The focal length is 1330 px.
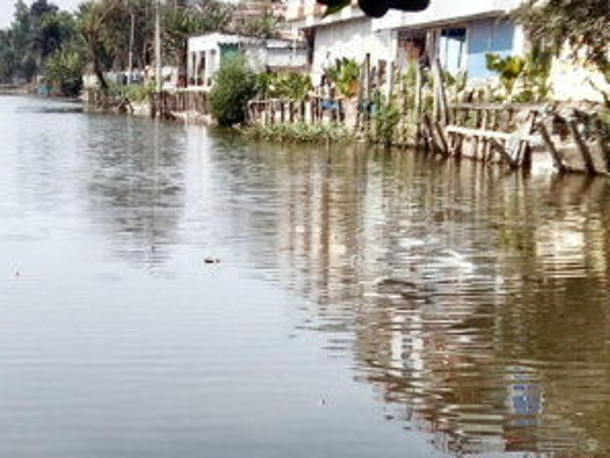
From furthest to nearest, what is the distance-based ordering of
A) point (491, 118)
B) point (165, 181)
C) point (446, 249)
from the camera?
point (491, 118) > point (165, 181) > point (446, 249)

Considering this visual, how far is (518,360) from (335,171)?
17.2m

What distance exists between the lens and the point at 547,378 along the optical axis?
886 cm

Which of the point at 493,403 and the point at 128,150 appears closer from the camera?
the point at 493,403

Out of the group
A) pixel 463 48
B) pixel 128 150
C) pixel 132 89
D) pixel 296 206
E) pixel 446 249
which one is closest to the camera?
pixel 446 249

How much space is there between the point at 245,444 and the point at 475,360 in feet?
8.94

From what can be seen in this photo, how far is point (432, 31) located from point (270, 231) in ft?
87.6

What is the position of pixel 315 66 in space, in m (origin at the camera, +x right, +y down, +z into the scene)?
(0.35, -6.27, 52.45)

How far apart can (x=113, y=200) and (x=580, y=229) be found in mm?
7023

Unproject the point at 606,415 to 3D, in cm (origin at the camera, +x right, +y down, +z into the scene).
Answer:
(174, 109, 798)

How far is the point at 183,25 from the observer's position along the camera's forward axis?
6707 centimetres

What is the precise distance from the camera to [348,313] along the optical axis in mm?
11029

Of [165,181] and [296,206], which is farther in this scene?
[165,181]

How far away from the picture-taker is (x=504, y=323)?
35.3 ft

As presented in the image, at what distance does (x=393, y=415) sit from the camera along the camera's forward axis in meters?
7.79

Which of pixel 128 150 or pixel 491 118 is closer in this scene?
pixel 491 118

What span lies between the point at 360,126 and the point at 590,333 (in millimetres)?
25453

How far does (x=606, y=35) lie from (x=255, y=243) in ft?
33.8

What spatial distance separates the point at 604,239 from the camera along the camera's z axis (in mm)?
16247

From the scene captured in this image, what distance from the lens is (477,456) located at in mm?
7074

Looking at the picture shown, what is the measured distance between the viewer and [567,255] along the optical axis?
14858 mm

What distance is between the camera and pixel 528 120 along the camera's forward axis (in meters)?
26.3

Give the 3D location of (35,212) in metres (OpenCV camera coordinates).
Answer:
(-3.72, -0.24, 18.27)
